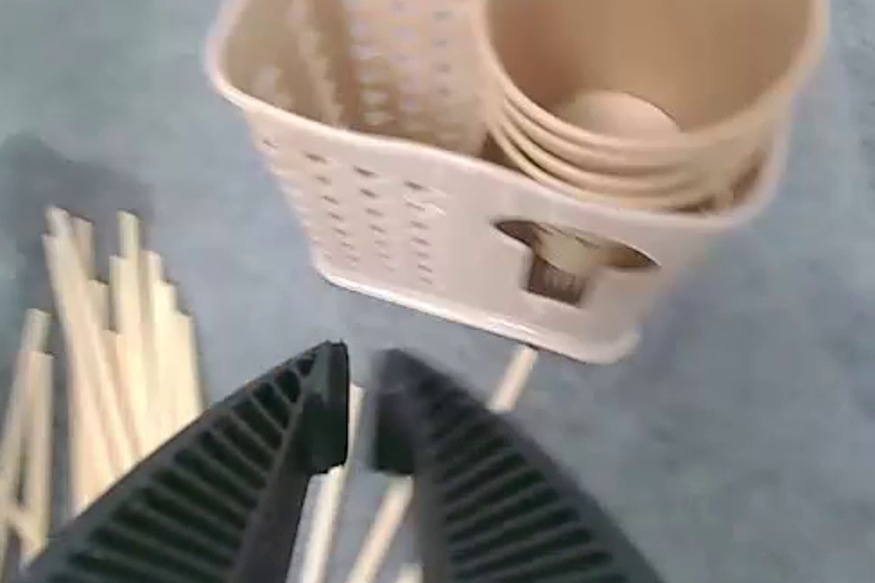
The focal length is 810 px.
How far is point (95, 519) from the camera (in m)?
0.089
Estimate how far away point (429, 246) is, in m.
0.271
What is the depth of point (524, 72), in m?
0.230
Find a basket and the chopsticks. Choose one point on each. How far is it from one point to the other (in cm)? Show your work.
Basket: pixel (372, 147), depth ≈ 20.5 cm
Chopsticks: pixel (103, 345), depth ≈ 34.4 cm
Difference across the image ≈ 13.8 cm
Depth difference = 34.4 − 20.5 = 13.9 cm
Straight-line distance = √(difference across the image² + depth difference²) = √(13.8² + 13.9²) = 19.6 cm
